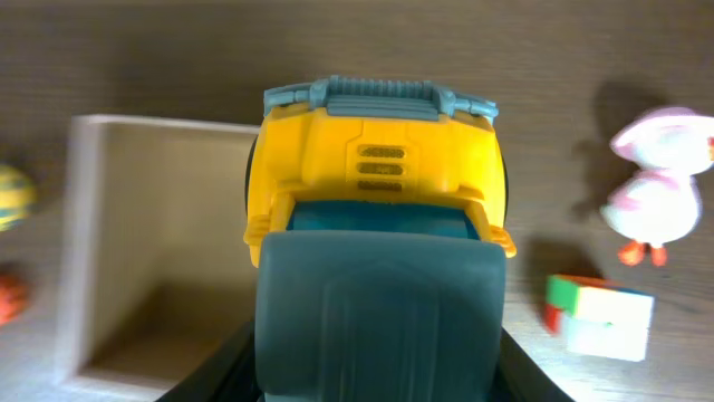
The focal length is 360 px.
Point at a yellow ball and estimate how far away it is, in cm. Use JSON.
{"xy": [18, 195], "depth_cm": 33.4}
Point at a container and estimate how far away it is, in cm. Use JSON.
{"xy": [160, 275], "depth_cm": 34.6}
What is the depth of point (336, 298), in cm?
6.2
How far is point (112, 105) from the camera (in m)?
0.354
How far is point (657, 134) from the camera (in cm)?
27.3
